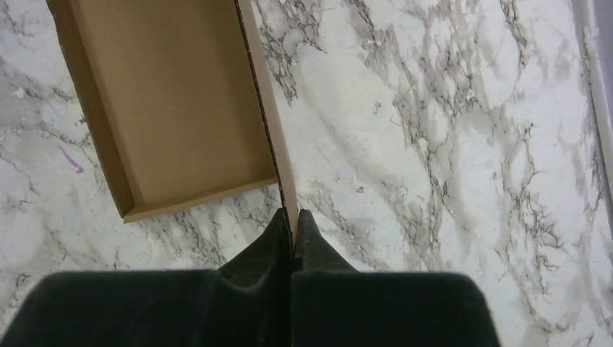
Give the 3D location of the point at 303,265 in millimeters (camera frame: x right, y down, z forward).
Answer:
(-1, 23, 80)

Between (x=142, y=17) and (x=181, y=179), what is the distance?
0.436 feet

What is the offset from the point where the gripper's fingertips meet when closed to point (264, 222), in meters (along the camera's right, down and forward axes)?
(-0.034, 0.024, 0.137)

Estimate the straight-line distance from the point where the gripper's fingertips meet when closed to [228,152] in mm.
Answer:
140

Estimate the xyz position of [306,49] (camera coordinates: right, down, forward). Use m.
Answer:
(-0.002, -0.112, 0.280)

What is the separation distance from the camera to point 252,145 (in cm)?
27.1

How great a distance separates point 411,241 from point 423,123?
0.388ft

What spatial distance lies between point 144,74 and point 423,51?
0.830ft

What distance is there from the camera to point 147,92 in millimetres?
253

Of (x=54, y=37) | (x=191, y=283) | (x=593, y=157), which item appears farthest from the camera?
(x=593, y=157)

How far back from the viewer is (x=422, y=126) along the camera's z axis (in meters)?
0.310

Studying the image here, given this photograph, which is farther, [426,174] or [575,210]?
[575,210]

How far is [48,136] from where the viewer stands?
24.5 centimetres

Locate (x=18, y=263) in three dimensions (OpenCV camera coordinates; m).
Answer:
(-0.232, 0.071, 0.248)

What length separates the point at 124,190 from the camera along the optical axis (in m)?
0.256

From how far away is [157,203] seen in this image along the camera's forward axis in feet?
0.859

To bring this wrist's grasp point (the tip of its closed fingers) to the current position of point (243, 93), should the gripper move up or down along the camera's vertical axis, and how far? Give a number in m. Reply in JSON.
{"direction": "up", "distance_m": 0.088}

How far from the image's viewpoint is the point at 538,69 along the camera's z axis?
1.091ft

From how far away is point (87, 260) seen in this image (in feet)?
0.848

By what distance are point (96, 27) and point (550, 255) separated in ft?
1.652

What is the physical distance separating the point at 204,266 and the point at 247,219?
0.056 m

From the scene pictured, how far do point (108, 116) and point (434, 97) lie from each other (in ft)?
0.962

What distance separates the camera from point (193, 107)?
26.0 cm

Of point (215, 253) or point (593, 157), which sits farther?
point (593, 157)

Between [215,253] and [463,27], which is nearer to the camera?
[215,253]

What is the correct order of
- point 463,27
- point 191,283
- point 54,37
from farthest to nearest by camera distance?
1. point 463,27
2. point 54,37
3. point 191,283

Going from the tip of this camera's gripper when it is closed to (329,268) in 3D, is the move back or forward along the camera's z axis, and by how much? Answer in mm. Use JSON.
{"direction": "back", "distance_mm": 72}
